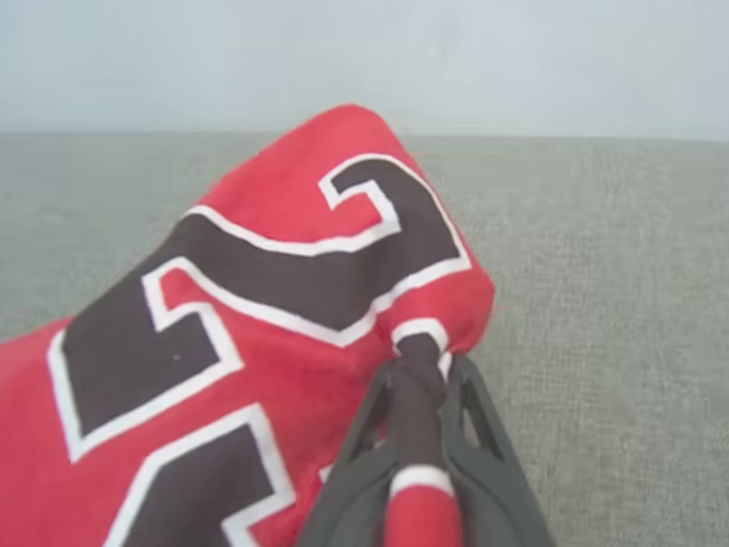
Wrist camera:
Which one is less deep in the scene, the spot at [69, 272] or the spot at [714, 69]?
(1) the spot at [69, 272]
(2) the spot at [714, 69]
(1)
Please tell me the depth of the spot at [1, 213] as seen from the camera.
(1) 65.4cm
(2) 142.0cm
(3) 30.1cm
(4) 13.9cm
(3)
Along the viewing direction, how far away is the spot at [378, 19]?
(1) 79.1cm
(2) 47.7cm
(2)
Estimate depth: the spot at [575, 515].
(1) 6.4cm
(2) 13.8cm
(2)
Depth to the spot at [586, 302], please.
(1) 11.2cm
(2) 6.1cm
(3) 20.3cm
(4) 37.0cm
(3)
